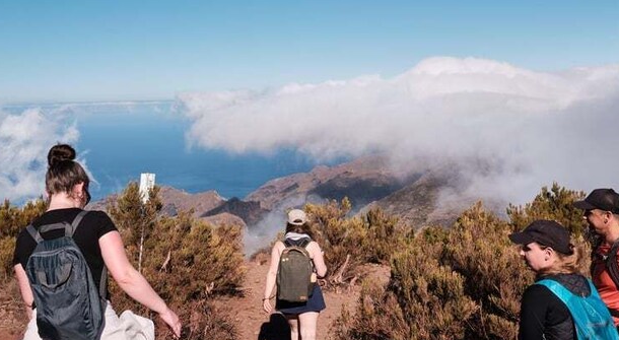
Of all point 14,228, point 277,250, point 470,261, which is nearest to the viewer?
point 277,250

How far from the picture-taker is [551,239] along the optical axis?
2.62 metres

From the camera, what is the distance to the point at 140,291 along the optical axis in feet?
7.82

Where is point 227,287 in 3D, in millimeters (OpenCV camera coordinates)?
(-1355, 1966, 8824)

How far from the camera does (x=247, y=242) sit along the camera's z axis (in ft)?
82.9

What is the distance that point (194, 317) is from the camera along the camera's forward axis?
573cm

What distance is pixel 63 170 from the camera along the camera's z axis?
2.47 metres

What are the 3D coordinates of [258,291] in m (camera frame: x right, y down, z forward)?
(-0.90, 2.17, 9.39)

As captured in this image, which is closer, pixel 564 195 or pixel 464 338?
pixel 464 338

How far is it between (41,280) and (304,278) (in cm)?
297

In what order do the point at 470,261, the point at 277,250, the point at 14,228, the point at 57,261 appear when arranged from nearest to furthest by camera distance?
1. the point at 57,261
2. the point at 277,250
3. the point at 470,261
4. the point at 14,228

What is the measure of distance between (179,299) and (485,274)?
12.0 feet

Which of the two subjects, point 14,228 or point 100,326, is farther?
point 14,228

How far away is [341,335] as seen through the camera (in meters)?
6.04

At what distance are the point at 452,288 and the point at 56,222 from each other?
4.30m

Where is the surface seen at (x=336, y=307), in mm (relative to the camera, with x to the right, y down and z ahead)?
(433, 2201, 8452)

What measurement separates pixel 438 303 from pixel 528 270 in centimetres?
101

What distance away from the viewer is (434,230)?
9.22 metres

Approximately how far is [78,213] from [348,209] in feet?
30.0

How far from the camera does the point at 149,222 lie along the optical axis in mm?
8284

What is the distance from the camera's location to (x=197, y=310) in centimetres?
644

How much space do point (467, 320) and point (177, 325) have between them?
389 centimetres

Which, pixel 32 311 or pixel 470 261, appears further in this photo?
pixel 470 261
